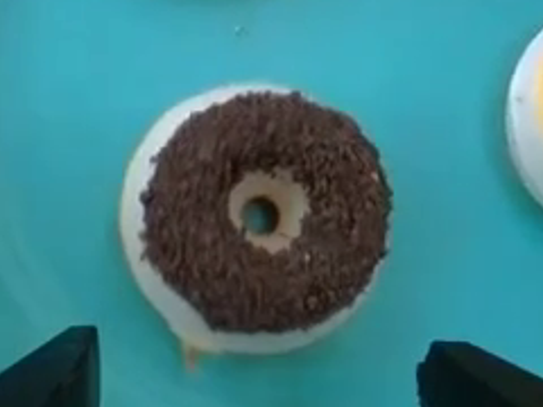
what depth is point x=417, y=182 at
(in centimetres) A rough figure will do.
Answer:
Point x=417, y=182 sits about 15 centimetres away.
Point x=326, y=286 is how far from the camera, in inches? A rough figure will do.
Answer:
Around 5 inches.
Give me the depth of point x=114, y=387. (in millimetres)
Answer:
Point x=114, y=387 sits about 133 millimetres away.
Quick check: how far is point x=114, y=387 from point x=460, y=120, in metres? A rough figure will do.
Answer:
My estimate is 0.09 metres.
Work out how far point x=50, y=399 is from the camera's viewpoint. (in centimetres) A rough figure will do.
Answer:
The depth is 8 centimetres.
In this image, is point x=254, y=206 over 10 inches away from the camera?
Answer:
no
